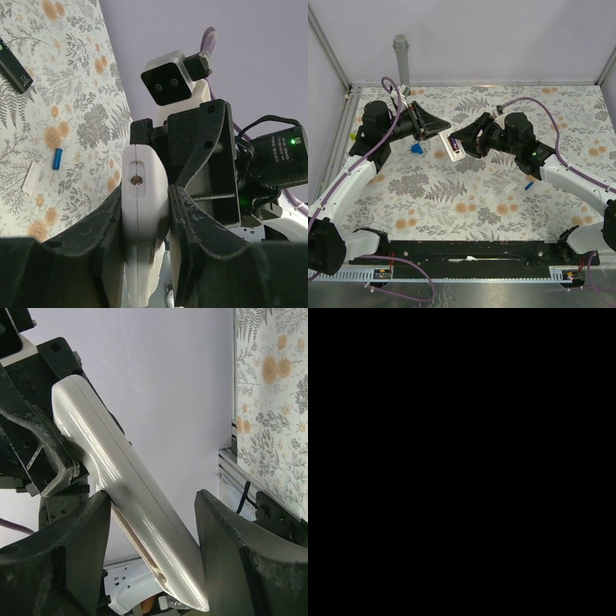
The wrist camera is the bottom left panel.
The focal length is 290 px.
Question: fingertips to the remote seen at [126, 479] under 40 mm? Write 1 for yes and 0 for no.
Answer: 1

